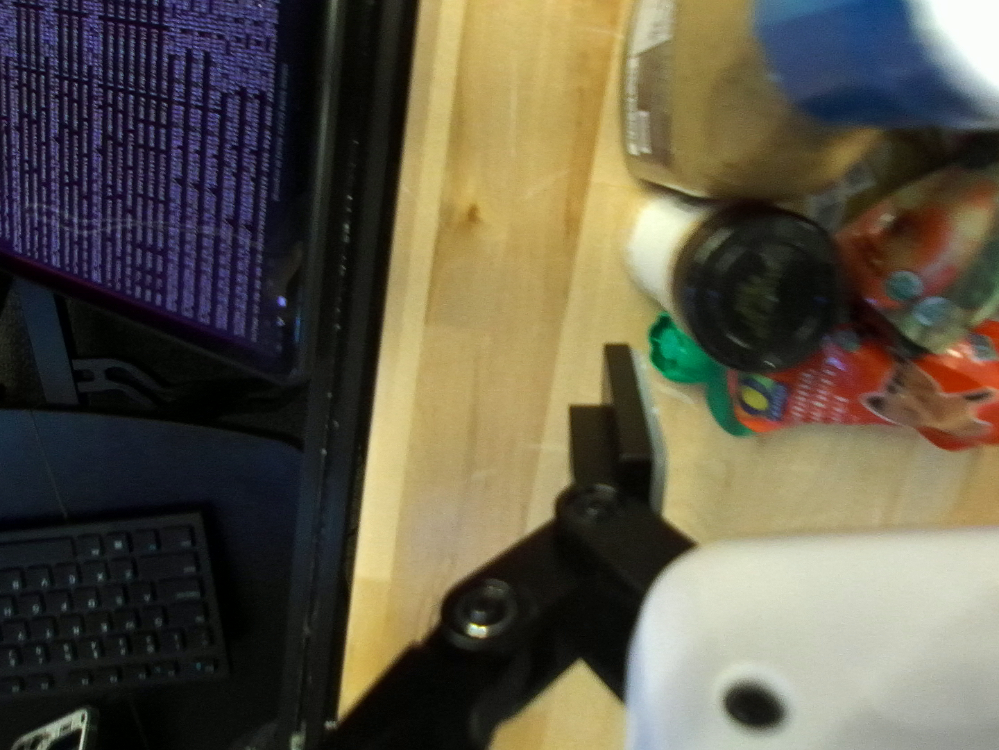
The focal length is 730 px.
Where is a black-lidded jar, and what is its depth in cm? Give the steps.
Pixel: (758, 284)
Opposite edges: (727, 366), (741, 203)
Size in the image = √((741 − 727)² + (366 − 203)²) = 164 px
Physical size ≈ 4.4 cm
Distance = focal length × physical size ÷ size in the image = 730 × 4.4 ÷ 164 = 19.6 cm
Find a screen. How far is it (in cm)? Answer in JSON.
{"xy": [135, 153], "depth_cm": 29.2}
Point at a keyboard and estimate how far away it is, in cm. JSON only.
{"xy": [52, 605], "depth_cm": 51.1}
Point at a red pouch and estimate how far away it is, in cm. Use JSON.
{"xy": [870, 389], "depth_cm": 27.9}
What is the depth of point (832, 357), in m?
0.283
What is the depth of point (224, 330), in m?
0.289
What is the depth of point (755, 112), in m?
0.152
